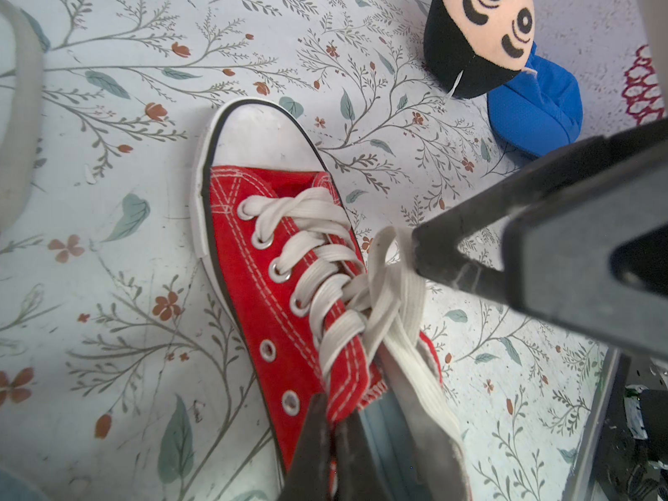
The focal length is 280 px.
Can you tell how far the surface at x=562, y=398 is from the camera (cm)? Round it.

around 26 cm

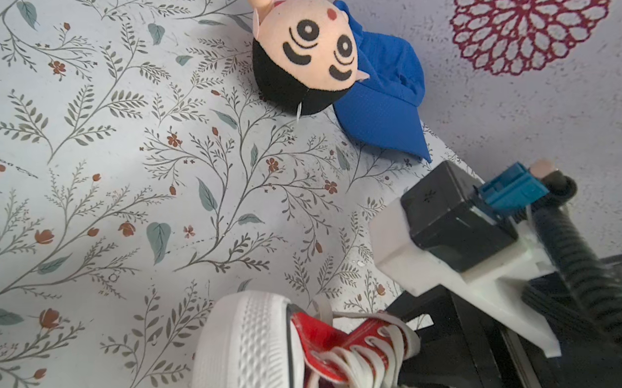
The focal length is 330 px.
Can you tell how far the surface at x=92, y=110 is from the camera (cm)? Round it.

around 26 cm

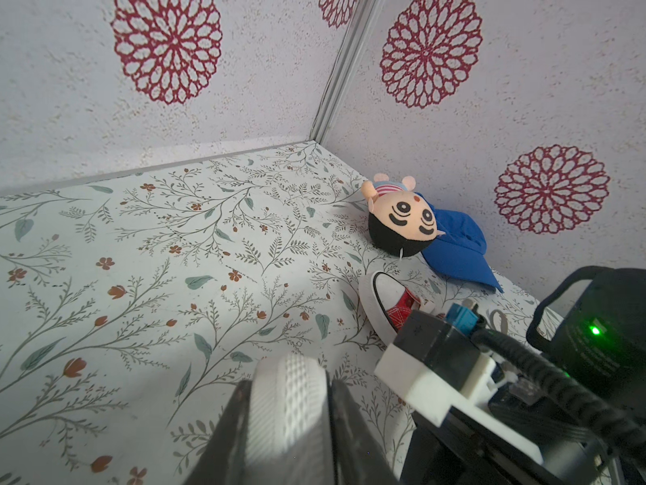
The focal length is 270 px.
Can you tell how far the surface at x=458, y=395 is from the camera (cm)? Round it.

around 14 cm

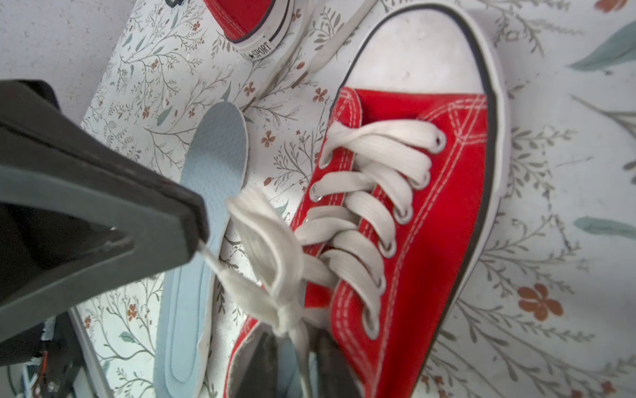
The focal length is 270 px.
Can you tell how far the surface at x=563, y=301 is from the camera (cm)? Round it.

around 12 cm

